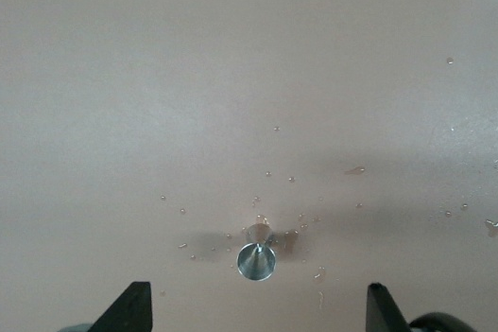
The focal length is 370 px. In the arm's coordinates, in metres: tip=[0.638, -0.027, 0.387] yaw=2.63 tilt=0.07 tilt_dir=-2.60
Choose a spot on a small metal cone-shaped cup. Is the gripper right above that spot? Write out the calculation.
Small metal cone-shaped cup: at (255, 257)
Going straight down, the gripper lands at: (267, 198)
Error right in the picture ≈ -0.015 m
Error up in the picture ≈ -0.063 m
Picture right, in the arm's axes = (cos(yaw), sin(yaw)) = (cos(2.63), sin(2.63)) = (-0.872, 0.490)
Picture up, in the arm's axes = (-sin(yaw), cos(yaw)) = (-0.490, -0.872)
Move = error right · picture right + error up · picture up = -0.015 · (-0.872, 0.490) + (-0.063) · (-0.490, -0.872) = (0.044, 0.048) m
New position = tip + move = (0.638, -0.027) + (0.044, 0.048) = (0.682, 0.021) m
Distance to move = √(0.044² + 0.048²) = 0.065 m
Lined up (within 0.02 m)? 0.065 ≥ 0.02, so no
